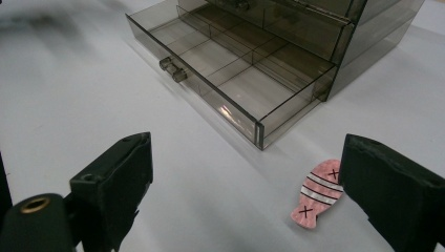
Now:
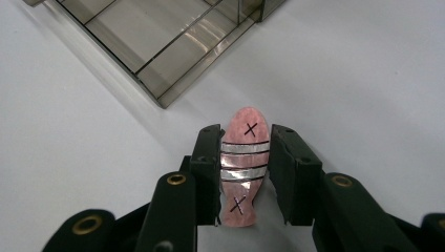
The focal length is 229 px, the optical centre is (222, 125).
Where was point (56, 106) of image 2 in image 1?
[185, 143]
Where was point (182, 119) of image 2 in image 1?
[274, 158]
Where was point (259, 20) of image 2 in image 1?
[324, 100]
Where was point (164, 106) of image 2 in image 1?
[262, 148]
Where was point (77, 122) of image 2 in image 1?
[199, 154]
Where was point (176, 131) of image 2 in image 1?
[271, 166]
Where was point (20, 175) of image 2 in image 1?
[160, 185]
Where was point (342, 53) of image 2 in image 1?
[388, 125]
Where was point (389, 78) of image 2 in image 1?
[428, 144]
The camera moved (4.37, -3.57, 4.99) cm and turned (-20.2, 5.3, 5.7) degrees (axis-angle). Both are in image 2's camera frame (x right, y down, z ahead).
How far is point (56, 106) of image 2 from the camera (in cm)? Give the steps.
In image 1: (185, 143)
Lens distortion: small
Without the rotation = (185, 143) rotated by (20.2, -5.3, -5.7) degrees = (159, 65)
Disparity in x = 159 - 56 = 103 px
Pixels from centre = 159 - 222 = -63 px
Depth = (focal length × move right - pixels from centre × move ahead) / disparity = (229 × 4.37 - (-63) × 4.99) / 103 = (1000.73 - (-314.37)) / 103 = 1315.1 / 103 = 12.8 cm
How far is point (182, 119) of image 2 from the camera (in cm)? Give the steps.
In image 1: (274, 158)
Lens distortion: small
Without the rotation = (274, 158) rotated by (20.2, -5.3, -5.7) degrees = (252, 72)
Disparity in x = 252 - 182 = 70 px
Pixels from centre = 252 - 222 = 30 px
Depth = (focal length × move right - pixels from centre × move ahead) / disparity = (229 × 4.37 - 30 × 4.99) / 70 = (1000.73 - 149.7) / 70 = 851.03 / 70 = 12.2 cm
